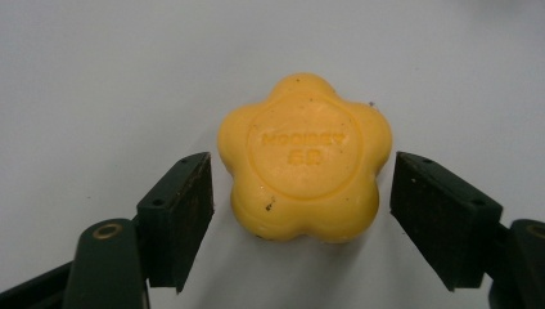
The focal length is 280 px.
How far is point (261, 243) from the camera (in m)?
0.12
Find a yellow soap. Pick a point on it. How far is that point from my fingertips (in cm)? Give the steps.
Where the fingertips would meet: at (296, 173), depth ≈ 11.4 cm
Yellow soap: at (305, 140), depth ≈ 9.6 cm
Ahead = object depth - fingertip depth = 9.6 - 11.4 = -1.8 cm
Right of the fingertips ≈ 0.2 cm
Down from the fingertips ≈ -1.2 cm
Total distance = √(ahead² + right² + down²) = √((-1.8)² + 0.2² + (-1.2)²) = 2.2 cm
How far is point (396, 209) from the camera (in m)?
0.10
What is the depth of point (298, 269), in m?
0.12
